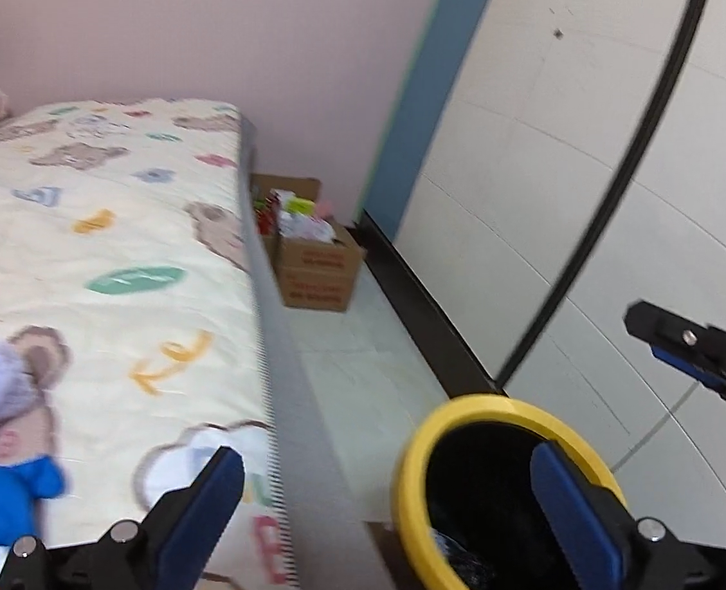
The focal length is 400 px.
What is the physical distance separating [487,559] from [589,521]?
1.716ft

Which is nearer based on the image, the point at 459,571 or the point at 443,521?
the point at 459,571

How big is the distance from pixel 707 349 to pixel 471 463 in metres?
0.37

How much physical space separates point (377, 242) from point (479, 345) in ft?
2.47

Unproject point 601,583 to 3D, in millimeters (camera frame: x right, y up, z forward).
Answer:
(48, -57, 53)

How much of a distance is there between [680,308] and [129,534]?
0.82 meters

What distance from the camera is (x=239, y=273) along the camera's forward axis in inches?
17.32

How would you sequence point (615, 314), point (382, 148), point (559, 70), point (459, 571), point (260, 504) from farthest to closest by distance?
1. point (382, 148)
2. point (559, 70)
3. point (615, 314)
4. point (459, 571)
5. point (260, 504)

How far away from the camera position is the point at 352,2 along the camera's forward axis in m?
1.27

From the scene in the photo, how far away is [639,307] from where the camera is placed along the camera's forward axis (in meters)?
0.16

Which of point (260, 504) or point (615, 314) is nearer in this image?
point (260, 504)

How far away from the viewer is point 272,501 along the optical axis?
230mm

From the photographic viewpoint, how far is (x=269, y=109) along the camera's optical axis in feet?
4.79

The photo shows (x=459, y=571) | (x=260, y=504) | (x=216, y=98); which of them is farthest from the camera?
(x=216, y=98)

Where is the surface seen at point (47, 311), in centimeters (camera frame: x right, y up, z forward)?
(-30.0, -0.5, 28.7)

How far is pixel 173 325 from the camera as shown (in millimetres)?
324

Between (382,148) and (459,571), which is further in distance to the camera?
(382,148)

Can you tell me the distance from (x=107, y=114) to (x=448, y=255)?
1.21 m

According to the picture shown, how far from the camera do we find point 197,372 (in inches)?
11.42

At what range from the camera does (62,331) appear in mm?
273

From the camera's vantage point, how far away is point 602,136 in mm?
724

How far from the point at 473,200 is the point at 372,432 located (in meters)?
0.74

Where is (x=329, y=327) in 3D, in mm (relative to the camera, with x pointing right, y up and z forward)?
(-115, -109, 1350)
